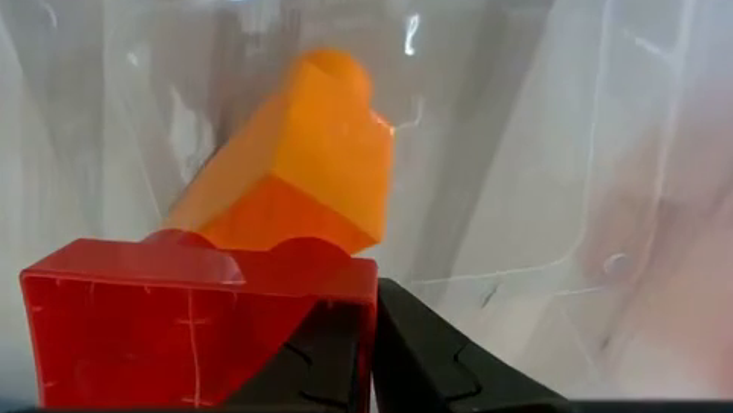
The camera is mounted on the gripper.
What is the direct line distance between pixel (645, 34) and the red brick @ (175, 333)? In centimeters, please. The red brick @ (175, 333) lies at a distance from pixel (645, 34) of about 16.1cm.
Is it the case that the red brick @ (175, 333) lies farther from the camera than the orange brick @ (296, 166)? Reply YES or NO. NO
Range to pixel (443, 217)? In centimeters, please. In this image, the depth of pixel (443, 217) is roughly 18.4cm.
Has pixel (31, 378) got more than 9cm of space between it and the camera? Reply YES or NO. YES
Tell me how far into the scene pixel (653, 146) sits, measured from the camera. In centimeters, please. The depth of pixel (653, 146) is 17.8cm.
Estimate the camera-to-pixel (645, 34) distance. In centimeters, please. The distance from the camera to pixel (645, 34) is 16.1cm.
